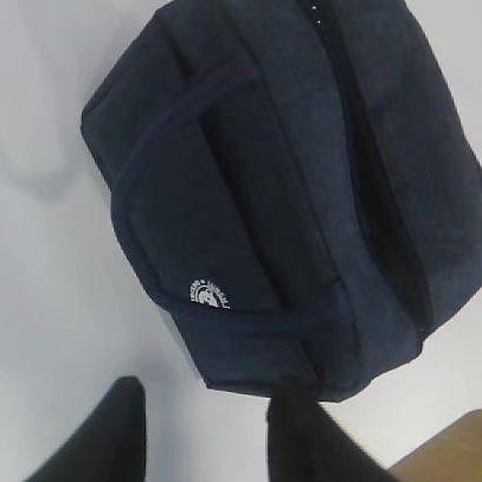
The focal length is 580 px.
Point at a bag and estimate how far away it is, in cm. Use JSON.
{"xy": [288, 165], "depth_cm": 27.1}
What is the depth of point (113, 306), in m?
0.42
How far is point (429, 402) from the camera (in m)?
0.53
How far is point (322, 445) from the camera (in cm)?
8.9
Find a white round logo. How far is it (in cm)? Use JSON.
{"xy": [204, 293], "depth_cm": 36.1}
